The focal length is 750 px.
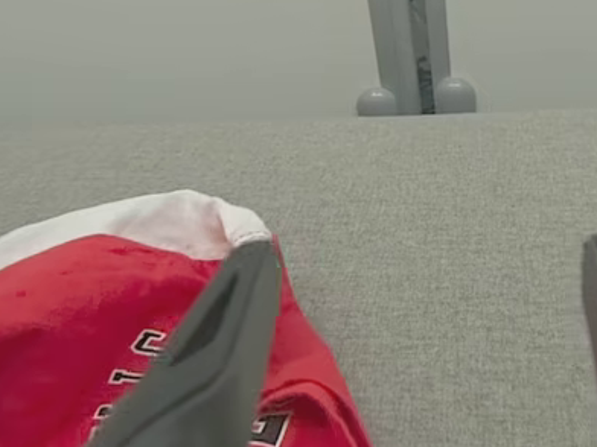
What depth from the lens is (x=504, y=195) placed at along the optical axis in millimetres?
310

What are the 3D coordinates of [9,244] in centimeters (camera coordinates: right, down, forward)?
(-9.1, 0.6, 25.8)

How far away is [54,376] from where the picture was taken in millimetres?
229

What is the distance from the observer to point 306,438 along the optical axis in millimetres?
210

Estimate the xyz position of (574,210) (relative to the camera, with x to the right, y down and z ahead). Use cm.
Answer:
(11.1, -0.5, 29.1)

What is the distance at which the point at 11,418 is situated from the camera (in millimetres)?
225

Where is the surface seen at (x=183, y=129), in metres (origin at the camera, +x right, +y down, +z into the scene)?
(-0.063, -0.053, 0.431)

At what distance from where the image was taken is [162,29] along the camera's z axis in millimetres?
712

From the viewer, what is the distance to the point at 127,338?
0.242 metres

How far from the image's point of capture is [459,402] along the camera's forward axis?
22.1cm

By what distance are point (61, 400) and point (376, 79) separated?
0.521 meters

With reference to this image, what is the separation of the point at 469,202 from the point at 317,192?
0.069 m

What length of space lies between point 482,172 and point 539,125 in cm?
5.8

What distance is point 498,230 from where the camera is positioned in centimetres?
28.8

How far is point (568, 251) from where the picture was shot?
26.8 cm
